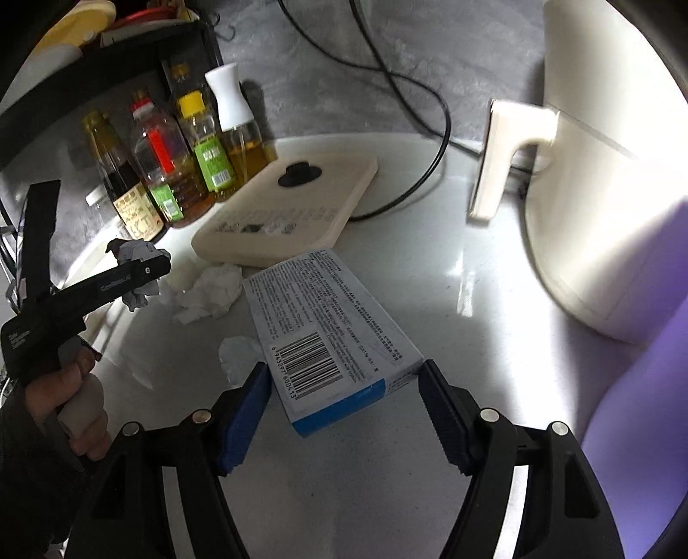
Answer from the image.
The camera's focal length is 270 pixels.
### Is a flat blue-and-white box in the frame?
Yes

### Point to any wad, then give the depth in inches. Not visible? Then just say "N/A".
x=133, y=250, 7 inches

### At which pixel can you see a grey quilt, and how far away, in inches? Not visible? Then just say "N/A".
N/A

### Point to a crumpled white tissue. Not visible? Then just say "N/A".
x=211, y=293

